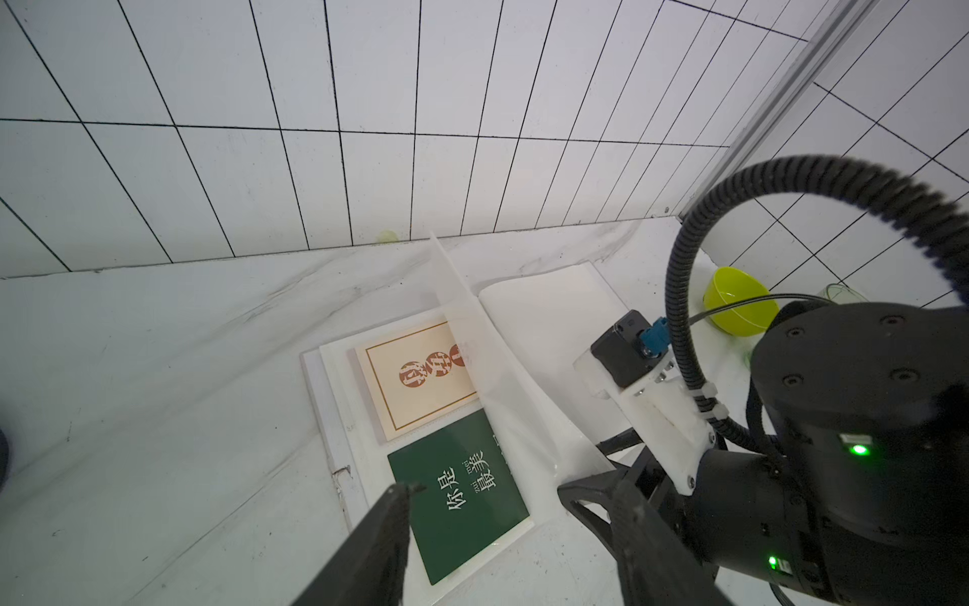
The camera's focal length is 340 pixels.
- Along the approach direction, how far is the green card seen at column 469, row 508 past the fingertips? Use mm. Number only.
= 126
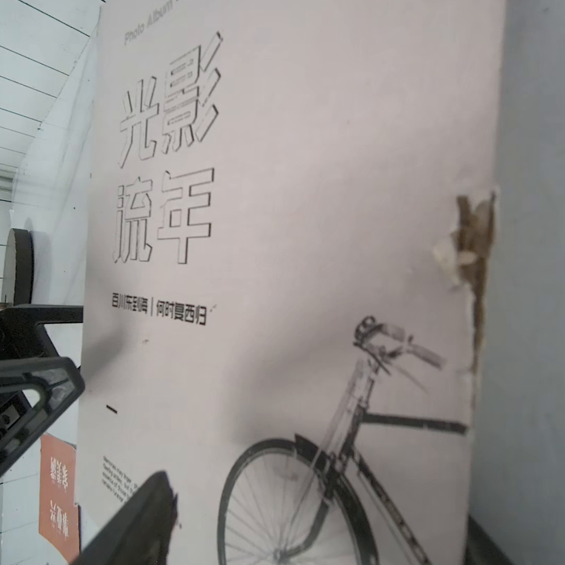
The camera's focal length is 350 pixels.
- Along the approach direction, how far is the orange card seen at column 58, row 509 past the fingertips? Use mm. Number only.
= 170
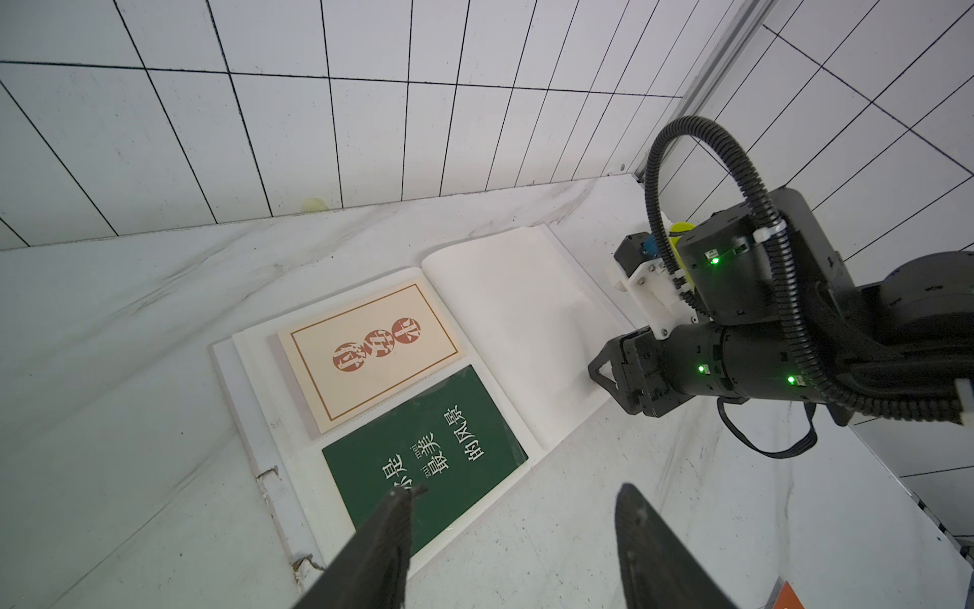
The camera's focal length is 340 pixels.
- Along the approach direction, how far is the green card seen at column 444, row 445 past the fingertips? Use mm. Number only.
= 152
